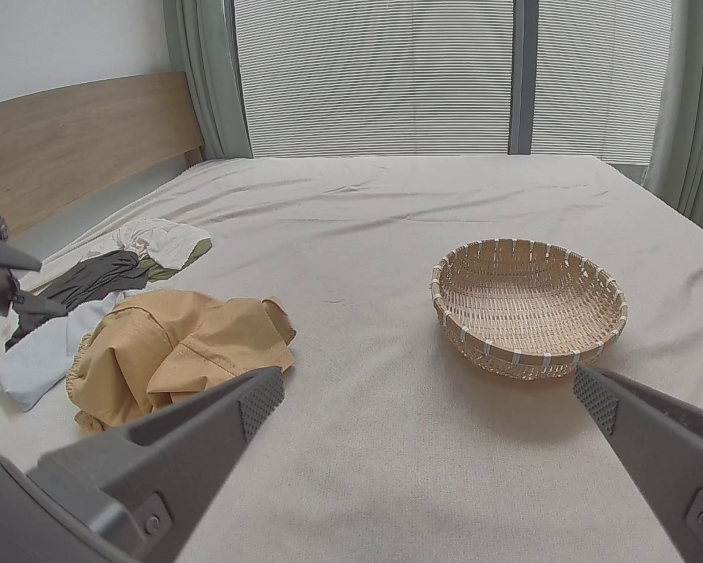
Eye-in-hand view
**Give the depth of the point at 471,229 relative to the camera. Answer in millimetres. A rough figure will do.**
677

**Give the depth of the point at 560,348 relative to the camera. Answer in millimetres. A rough figure will do.**
360

**Is the point at 167,95 nearer the camera than the point at 545,203, or is it the reverse?**
point at 545,203

